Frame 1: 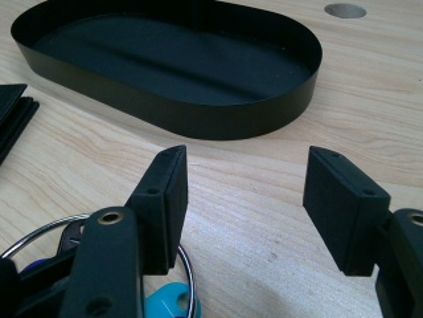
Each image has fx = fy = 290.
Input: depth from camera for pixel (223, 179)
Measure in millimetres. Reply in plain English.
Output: Looks like 174 millimeters.
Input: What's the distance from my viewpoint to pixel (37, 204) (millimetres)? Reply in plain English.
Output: That's 168 millimeters.
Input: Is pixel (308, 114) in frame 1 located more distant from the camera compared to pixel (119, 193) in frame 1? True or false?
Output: True
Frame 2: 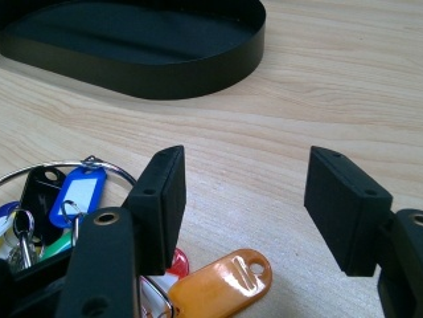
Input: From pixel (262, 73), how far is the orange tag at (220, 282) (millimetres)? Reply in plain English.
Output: Approximately 170 millimeters.
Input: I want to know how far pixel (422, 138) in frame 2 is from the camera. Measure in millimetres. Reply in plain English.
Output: I'd say 174 millimeters.
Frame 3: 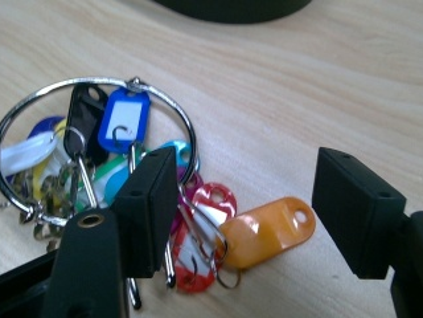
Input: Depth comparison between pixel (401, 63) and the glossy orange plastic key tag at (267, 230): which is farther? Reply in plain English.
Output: Probably pixel (401, 63).
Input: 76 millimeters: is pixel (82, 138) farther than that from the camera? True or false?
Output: True
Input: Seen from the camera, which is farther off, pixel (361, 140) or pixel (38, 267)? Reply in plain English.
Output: Pixel (361, 140) is the farther one.
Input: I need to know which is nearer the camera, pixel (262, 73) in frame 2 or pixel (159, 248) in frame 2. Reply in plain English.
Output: pixel (159, 248) in frame 2
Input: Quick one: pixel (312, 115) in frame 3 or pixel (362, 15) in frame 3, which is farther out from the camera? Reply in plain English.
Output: Probably pixel (362, 15) in frame 3.
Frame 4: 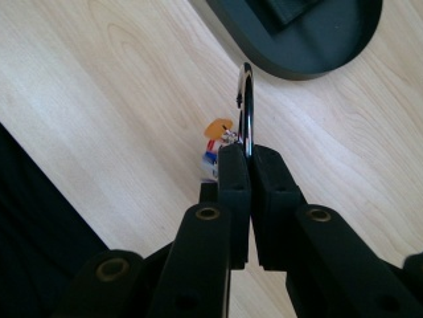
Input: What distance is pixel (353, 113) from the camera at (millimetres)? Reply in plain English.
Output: I'd estimate 308 millimeters.
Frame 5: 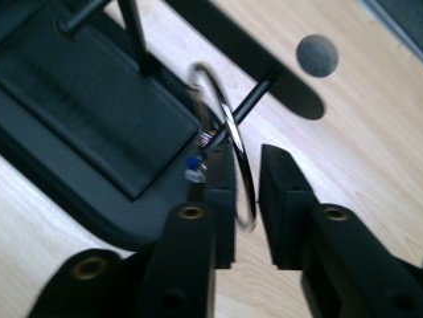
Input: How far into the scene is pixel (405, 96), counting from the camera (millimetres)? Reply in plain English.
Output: 322 millimeters from the camera.
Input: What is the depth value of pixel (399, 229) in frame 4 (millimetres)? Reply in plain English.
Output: Close to 317 millimeters.
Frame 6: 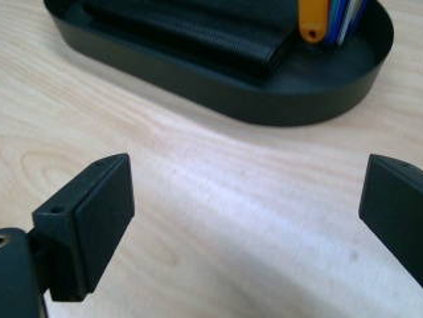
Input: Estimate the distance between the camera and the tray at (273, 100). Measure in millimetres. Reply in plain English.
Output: Somewhere near 165 millimeters.
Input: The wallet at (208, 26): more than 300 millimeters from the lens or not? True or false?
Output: False
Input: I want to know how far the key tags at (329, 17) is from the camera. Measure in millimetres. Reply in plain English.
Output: Roughly 202 millimeters.
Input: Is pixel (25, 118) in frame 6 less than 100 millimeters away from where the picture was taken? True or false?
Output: False
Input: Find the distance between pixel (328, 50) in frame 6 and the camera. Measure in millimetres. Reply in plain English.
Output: That's 223 millimeters.
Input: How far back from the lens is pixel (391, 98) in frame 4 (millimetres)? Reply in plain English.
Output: Depth: 312 millimeters.
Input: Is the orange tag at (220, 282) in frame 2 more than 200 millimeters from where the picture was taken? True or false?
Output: False
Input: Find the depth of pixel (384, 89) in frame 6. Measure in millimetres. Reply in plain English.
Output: That's 199 millimeters.
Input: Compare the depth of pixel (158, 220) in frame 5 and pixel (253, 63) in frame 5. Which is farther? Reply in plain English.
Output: Pixel (158, 220) in frame 5 is further.
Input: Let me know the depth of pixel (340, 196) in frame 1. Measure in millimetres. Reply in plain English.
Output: Estimated at 78 millimeters.
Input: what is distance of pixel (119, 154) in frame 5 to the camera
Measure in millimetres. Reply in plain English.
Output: That's 286 millimeters.
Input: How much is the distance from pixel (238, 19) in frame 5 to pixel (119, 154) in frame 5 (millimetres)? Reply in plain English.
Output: I'd say 190 millimeters.
